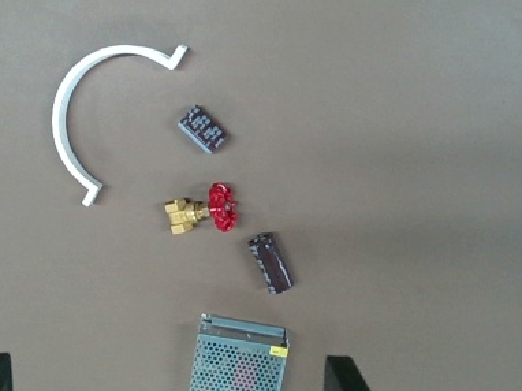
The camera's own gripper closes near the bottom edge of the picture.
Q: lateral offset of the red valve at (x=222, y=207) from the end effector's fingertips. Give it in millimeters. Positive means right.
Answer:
+31
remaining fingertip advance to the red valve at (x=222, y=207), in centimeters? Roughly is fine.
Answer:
39
